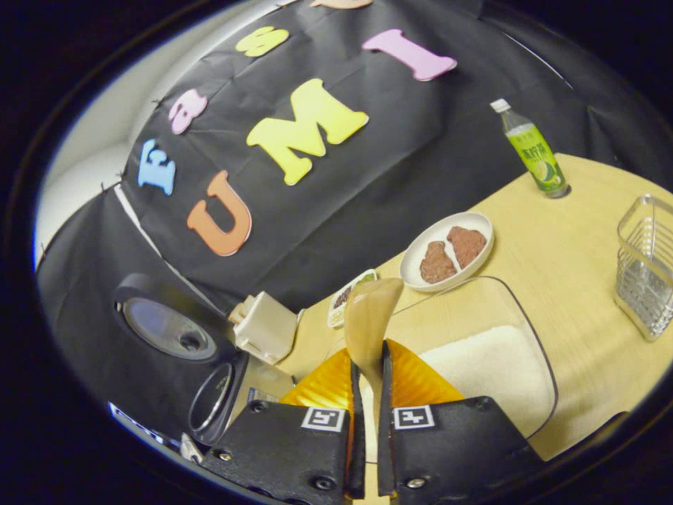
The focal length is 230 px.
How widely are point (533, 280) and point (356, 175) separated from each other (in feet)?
1.801

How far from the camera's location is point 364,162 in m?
0.600

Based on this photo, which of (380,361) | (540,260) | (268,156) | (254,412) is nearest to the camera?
(254,412)

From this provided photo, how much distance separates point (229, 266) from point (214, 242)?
0.125 m

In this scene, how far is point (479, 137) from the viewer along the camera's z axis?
1.506 feet

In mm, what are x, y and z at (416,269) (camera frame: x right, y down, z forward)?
(163, 40, 440)

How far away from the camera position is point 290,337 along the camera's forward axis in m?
0.564

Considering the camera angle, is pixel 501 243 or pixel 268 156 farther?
pixel 268 156

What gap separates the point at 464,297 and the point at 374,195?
0.440 metres

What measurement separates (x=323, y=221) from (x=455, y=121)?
0.528m

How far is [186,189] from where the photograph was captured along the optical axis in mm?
738

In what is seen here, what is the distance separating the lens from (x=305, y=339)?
0.560 metres

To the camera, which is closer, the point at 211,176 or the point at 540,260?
the point at 540,260

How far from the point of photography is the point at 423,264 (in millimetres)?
428

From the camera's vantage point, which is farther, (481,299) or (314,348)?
(314,348)

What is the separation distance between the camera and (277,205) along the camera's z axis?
70.8 cm

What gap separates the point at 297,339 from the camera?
58.5cm

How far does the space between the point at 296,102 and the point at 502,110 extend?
0.593m

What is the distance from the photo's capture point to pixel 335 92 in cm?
51.5

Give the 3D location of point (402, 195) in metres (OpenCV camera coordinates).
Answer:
(0.187, -0.190, 0.615)

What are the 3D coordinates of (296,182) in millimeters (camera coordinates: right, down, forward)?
(-131, -247, 670)

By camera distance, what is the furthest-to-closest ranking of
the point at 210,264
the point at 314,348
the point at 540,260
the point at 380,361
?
the point at 210,264, the point at 314,348, the point at 540,260, the point at 380,361

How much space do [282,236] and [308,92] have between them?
55.4cm
